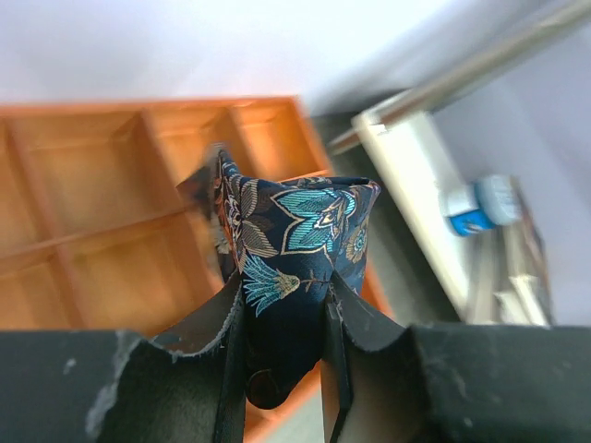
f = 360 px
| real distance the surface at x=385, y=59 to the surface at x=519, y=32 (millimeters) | 127 |
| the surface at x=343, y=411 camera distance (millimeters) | 71 |
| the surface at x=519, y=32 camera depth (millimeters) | 308 |
